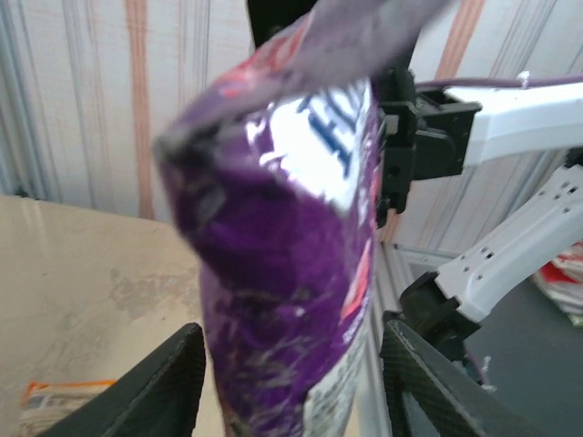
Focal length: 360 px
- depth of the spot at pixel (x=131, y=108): 660 mm.
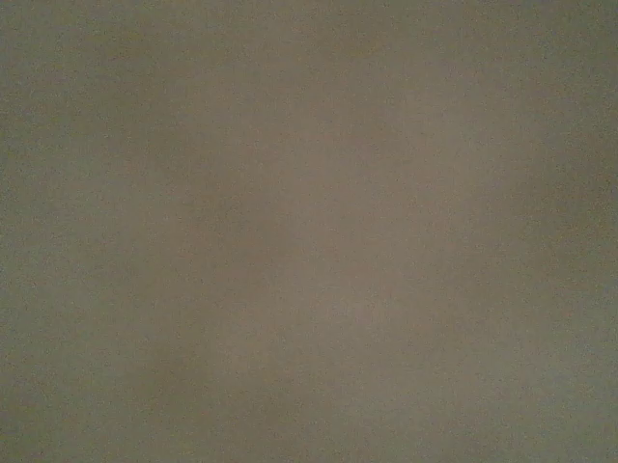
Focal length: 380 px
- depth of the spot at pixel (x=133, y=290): 95 mm.
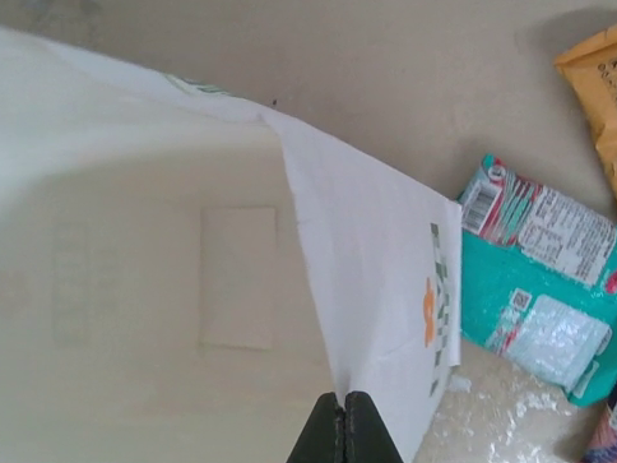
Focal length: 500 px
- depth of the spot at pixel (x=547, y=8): 364 mm.
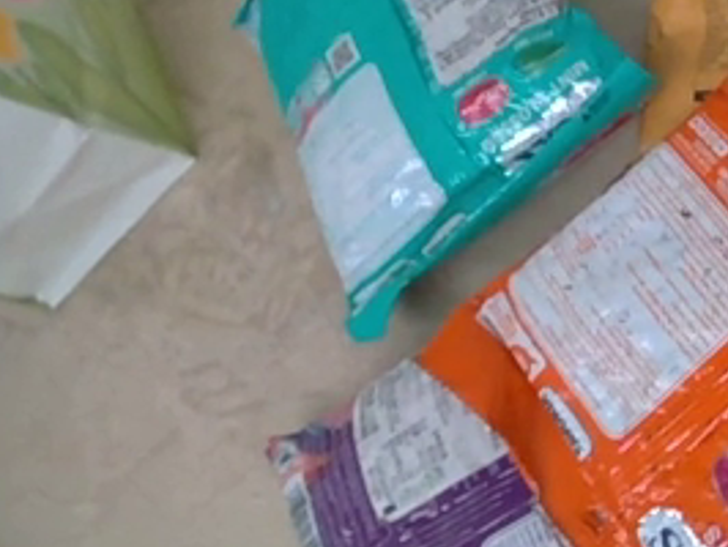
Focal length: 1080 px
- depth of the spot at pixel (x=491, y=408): 296 mm.
